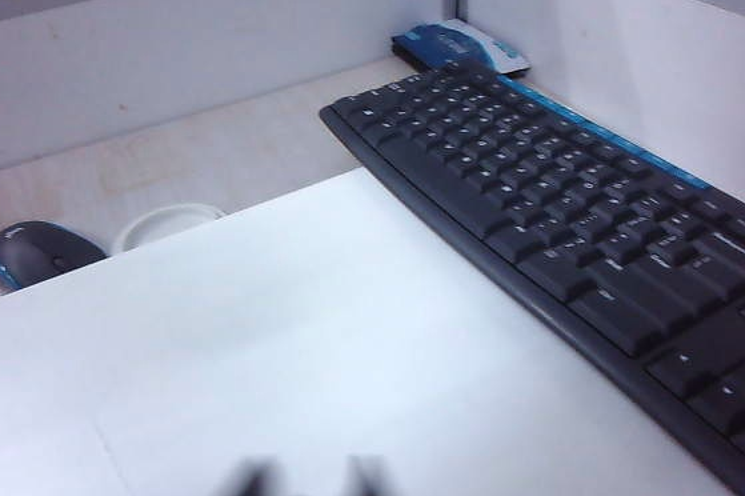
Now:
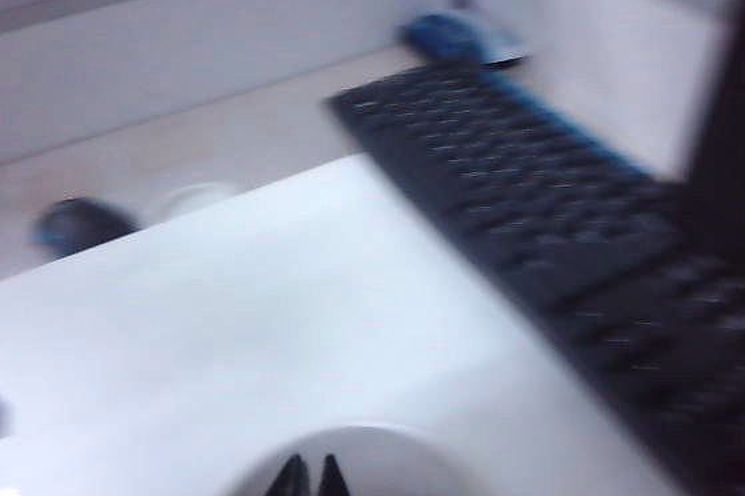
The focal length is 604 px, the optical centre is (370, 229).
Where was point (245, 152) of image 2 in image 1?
[226, 170]
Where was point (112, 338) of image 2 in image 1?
[70, 395]
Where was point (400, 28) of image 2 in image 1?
[391, 39]
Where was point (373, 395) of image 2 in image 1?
[410, 465]
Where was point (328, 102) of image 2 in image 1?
[324, 111]
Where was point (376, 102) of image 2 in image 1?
[380, 110]
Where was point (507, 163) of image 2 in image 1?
[541, 177]
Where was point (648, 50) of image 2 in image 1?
[678, 55]
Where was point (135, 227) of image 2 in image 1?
[98, 256]
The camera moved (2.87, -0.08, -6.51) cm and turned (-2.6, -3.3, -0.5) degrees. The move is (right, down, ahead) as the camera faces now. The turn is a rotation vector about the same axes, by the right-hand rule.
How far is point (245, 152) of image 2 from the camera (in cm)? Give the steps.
In image 1: (226, 170)
Lens distortion: small
With the camera's turn undone = (226, 170) rotated by (2.6, 3.3, 0.5) degrees = (262, 142)
Parallax in x = 262 − 245 = 17 px
Pixels from centre = 262 − 370 = -108 px
Depth = (focal length × move right − pixels from centre × move ahead) ÷ parallax = (604 × 2.87 − (-108) × (-6.51)) ÷ 17 = (1733.48 − 703.08) ÷ 17 = 1030.4 ÷ 17 = 60.6 cm
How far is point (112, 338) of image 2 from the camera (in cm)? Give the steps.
In image 1: (70, 395)
Lens distortion: small
With the camera's turn undone = (70, 395) rotated by (2.6, 3.3, 0.5) degrees = (114, 360)
Parallax in y = 360 − 338 = 22 px
Pixels from centre = 360 − 229 = 131 px
Depth = (focal length × move down − pixels from centre × move ahead) ÷ parallax = (604 × (-0.08) − 131 × (-6.51)) ÷ 22 = (-48.32 − (-852.81)) ÷ 22 = 804.49 ÷ 22 = 36.6 cm
